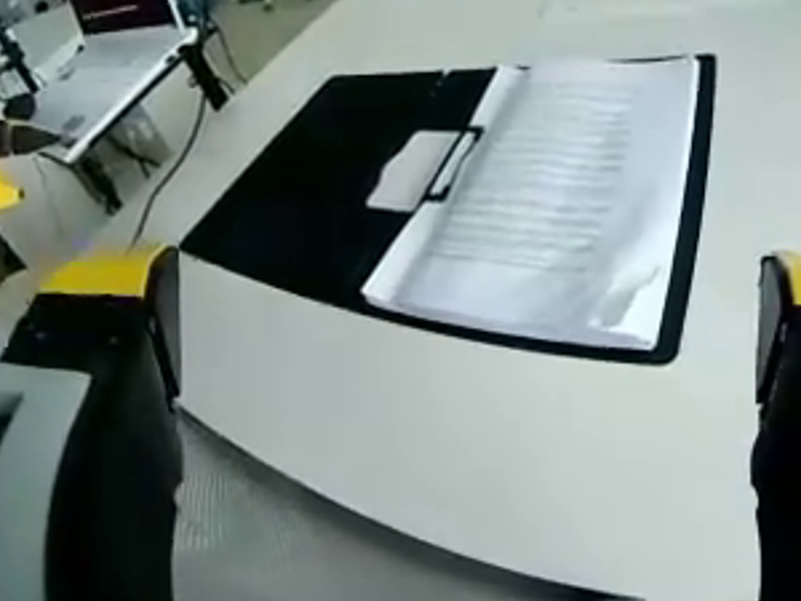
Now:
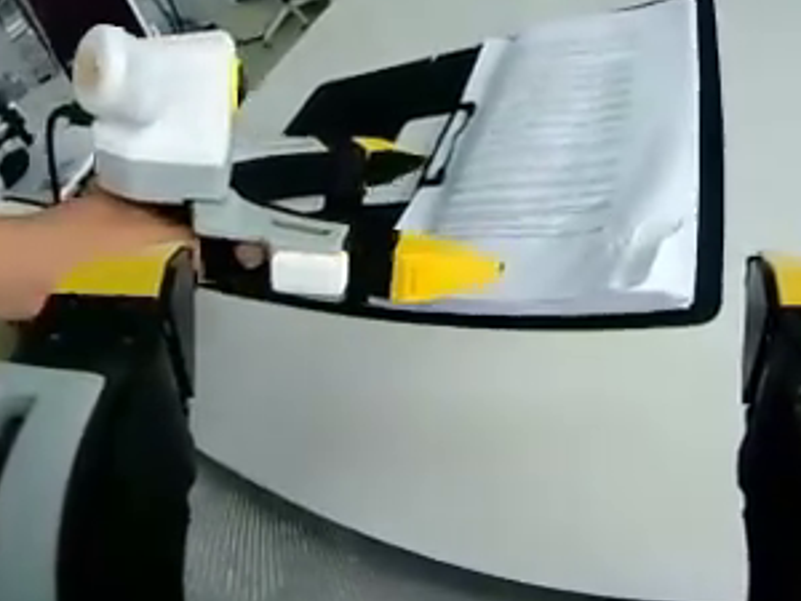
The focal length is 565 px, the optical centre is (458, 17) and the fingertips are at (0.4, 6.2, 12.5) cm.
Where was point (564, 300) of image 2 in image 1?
[547, 327]
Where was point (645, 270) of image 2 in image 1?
[620, 314]
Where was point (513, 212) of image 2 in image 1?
[508, 241]
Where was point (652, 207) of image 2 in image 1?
[633, 257]
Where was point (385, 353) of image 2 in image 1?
[380, 349]
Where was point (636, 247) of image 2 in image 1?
[614, 291]
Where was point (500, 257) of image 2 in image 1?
[493, 280]
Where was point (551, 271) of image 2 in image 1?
[537, 300]
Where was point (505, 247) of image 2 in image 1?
[498, 271]
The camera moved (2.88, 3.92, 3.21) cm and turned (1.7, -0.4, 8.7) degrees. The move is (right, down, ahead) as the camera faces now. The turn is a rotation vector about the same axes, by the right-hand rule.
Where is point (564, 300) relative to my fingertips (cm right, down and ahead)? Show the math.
Match in image 1: (547, 327)
Lens distortion: too large to triangulate
Estimated depth ~ 27.3 cm
Right of the camera ~ 5.7 cm
Down from the camera ~ 15.2 cm
From the fingertips = (right, down, depth) - fingertips = (5.7, 15.2, 27.3) - (0.4, 6.2, 12.5) = (5.3, 9.0, 14.8) cm
If I closed now, would that point be between the fingertips? no
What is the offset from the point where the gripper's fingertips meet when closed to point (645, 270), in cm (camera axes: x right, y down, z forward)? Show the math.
Match in image 1: (620, 314)
Lens distortion: too large to triangulate
Estimated depth ~ 26.0 cm
Right of the camera ~ 9.7 cm
Down from the camera ~ 13.1 cm
From the fingertips = (right, down, depth) - fingertips = (9.7, 13.1, 26.0) - (0.4, 6.2, 12.5) = (9.3, 6.9, 13.5) cm
If I closed now, would that point be between the fingertips? no
